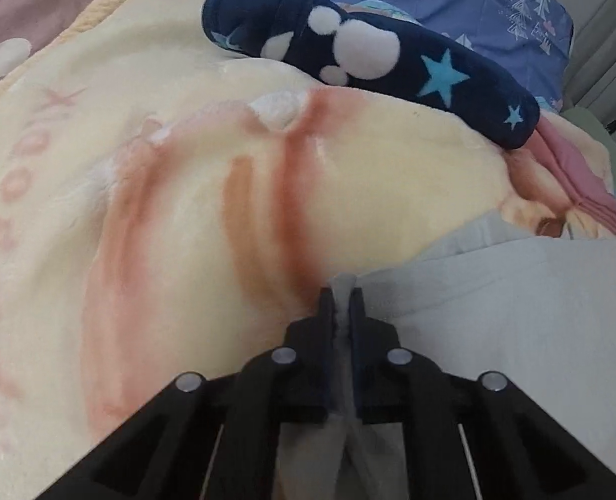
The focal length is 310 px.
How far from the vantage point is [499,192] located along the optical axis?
0.688 feet

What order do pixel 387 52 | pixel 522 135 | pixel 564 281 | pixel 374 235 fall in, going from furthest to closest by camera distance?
pixel 522 135, pixel 387 52, pixel 564 281, pixel 374 235

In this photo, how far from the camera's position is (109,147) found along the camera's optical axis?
0.399 ft

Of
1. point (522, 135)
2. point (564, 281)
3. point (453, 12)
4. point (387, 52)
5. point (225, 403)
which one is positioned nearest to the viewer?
point (225, 403)

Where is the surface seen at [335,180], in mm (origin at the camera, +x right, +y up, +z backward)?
(14, 36, -156)

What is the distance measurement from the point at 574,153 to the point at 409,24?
0.352 m

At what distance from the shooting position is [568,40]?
0.666 metres

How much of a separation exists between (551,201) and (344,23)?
0.283 metres

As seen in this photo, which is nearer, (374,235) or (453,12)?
(374,235)

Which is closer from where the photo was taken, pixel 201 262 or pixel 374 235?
pixel 201 262

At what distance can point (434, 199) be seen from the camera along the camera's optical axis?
0.177 m

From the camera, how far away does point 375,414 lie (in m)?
0.070

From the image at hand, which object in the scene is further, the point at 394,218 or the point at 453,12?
the point at 453,12

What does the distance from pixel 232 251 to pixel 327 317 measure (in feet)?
0.157

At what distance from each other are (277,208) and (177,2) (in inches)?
12.96

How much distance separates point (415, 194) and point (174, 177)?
0.132 meters

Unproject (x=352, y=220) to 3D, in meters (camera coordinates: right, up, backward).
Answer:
(0.021, 0.014, -0.147)

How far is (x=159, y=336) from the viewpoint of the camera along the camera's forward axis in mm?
100

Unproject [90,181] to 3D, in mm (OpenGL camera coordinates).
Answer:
(-100, 27, -112)

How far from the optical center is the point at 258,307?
117 millimetres

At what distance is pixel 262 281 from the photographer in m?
0.123

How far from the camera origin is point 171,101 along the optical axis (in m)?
0.148
